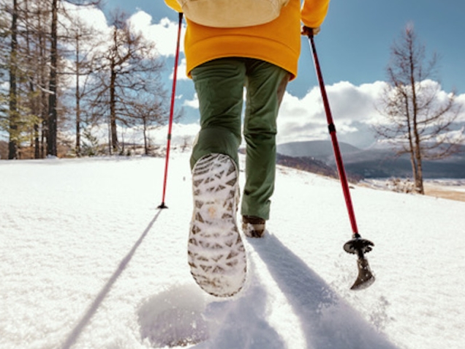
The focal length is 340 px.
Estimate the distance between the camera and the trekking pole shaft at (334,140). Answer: ~1.166 m.
